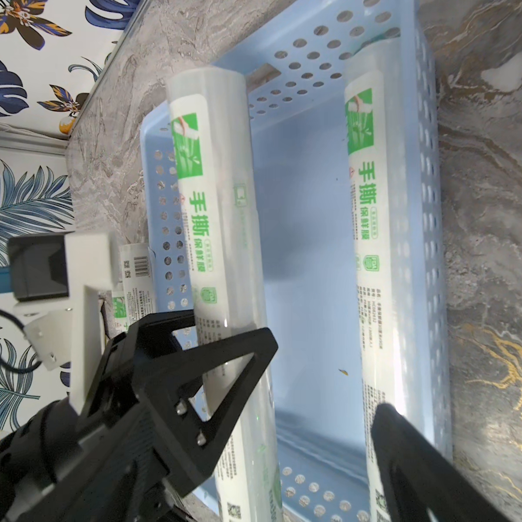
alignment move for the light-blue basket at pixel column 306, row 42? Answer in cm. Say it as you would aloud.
right two centimetres, up twelve centimetres
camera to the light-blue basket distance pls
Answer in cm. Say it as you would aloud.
eighteen centimetres
